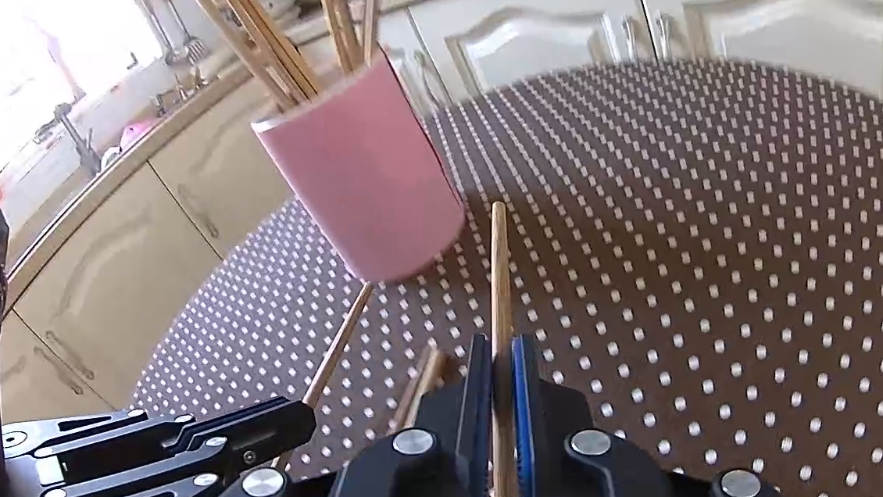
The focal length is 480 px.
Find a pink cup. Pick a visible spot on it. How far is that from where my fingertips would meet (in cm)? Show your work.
Where the fingertips would meet: pixel (505, 360), depth ≈ 12.9 cm
Pink cup: pixel (357, 156), depth ≈ 22.6 cm
Forward = object depth - fingertip depth = 22.6 - 12.9 = 9.7 cm
Right of the fingertips ≈ -7.1 cm
Down from the fingertips ≈ -7.1 cm
Straight-line distance = √(forward² + right² + down²) = √(9.7² + (-7.1)² + (-7.1)²) = 14.0 cm
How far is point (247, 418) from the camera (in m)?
0.149
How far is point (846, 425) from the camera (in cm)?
11.9
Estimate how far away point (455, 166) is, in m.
0.345
